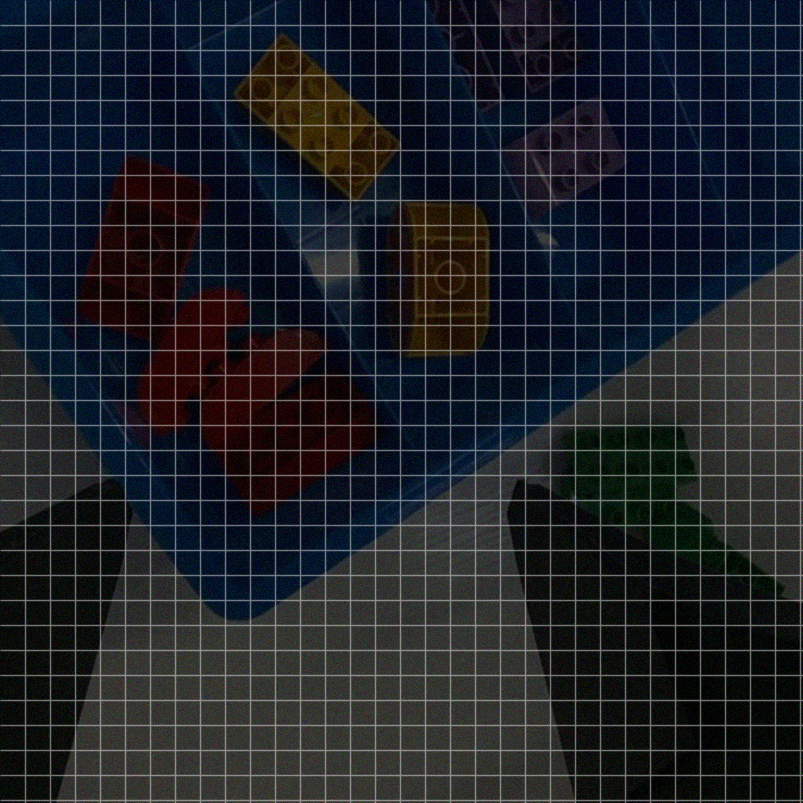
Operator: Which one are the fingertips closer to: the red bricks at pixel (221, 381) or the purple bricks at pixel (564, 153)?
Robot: The red bricks.
